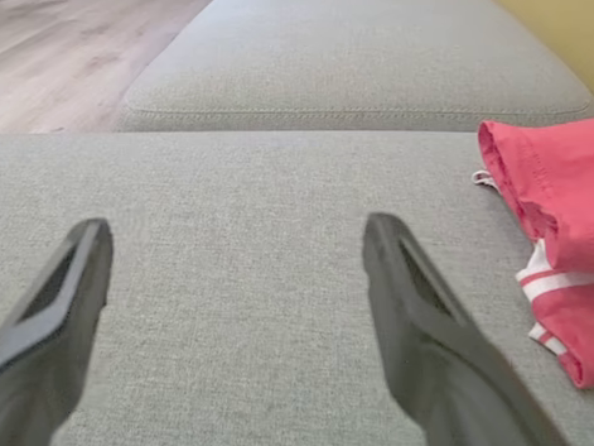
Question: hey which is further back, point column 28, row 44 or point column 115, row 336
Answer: Point column 28, row 44.

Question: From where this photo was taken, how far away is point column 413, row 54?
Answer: 724 millimeters.

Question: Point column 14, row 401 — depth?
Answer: 70 millimeters.

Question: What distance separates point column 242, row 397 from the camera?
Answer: 244 millimeters.

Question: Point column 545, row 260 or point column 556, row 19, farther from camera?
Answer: Point column 556, row 19.

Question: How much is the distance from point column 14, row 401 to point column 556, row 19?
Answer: 964 millimeters.

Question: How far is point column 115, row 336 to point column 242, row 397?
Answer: 66 millimeters.

